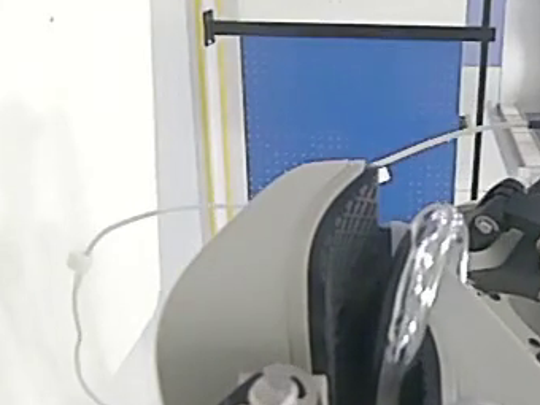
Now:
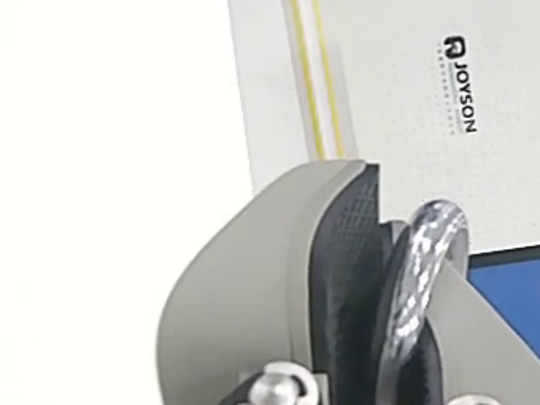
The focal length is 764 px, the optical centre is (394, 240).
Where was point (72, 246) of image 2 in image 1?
out of view
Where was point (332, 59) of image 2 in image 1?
out of view
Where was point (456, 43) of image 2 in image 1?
out of view
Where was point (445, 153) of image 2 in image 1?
out of view
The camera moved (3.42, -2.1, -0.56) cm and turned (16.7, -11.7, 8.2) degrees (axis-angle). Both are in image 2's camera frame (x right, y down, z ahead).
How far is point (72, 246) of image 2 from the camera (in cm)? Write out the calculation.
In image 1: out of view, so can't triangulate
Depth by eye ≈ 38.7 cm
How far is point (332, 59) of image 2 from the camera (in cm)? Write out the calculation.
In image 1: out of view, so can't triangulate
Depth by eye ≈ 315.4 cm
